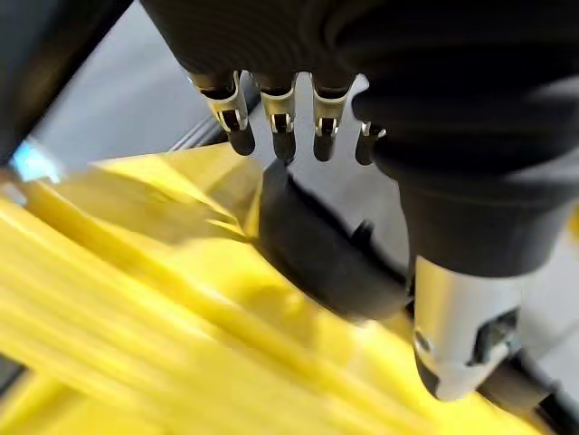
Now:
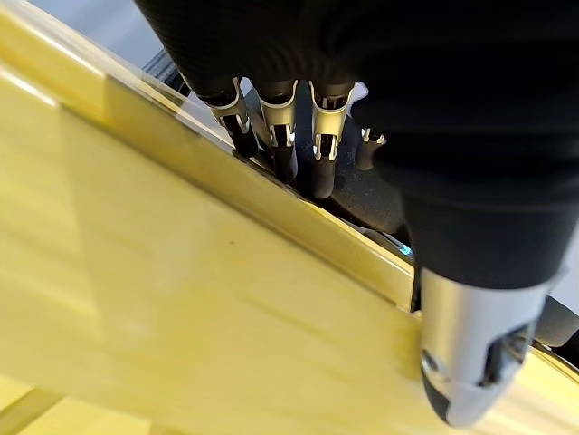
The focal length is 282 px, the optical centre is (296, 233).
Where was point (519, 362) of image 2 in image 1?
on the gripper
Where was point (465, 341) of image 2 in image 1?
on the gripper
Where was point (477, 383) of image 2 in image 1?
on the gripper
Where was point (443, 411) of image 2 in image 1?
on the gripper
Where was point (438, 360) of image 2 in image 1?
on the gripper
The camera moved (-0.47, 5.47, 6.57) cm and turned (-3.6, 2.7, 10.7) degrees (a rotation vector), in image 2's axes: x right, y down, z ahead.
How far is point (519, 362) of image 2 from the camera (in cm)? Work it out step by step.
Same point in image 1: it moves with the camera, so can't triangulate
Estimated depth: about 7.4 cm
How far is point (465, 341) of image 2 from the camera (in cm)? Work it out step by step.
Same point in image 1: it moves with the camera, so can't triangulate
Estimated depth: about 7.2 cm
